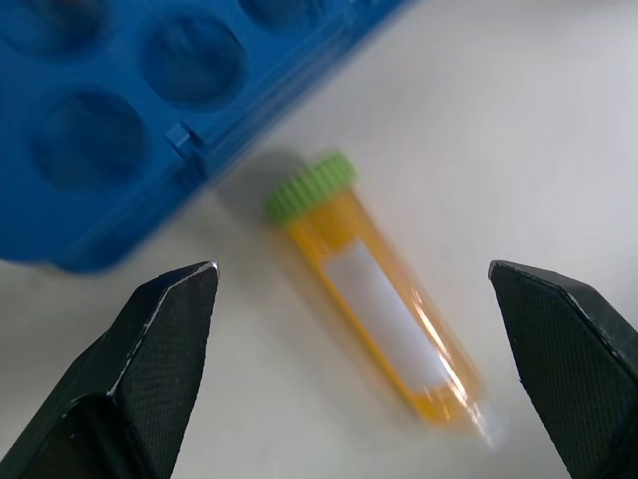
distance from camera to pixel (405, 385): 16 centimeters
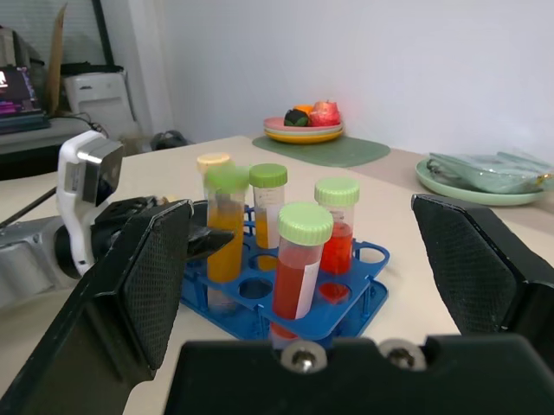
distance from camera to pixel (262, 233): 33 centimeters
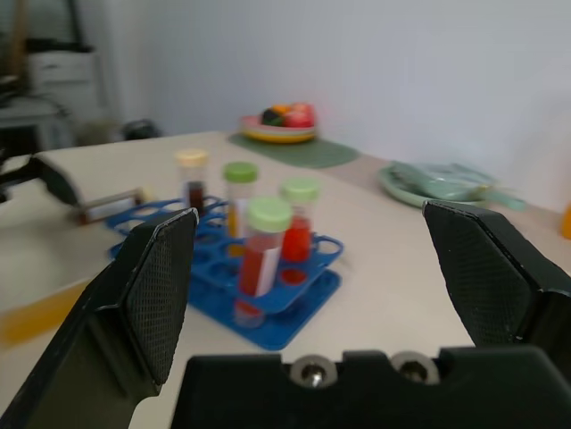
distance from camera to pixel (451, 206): 9 centimeters
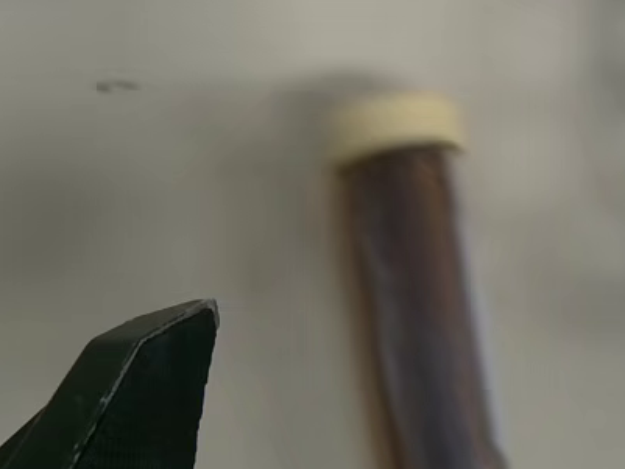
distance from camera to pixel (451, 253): 15 centimeters
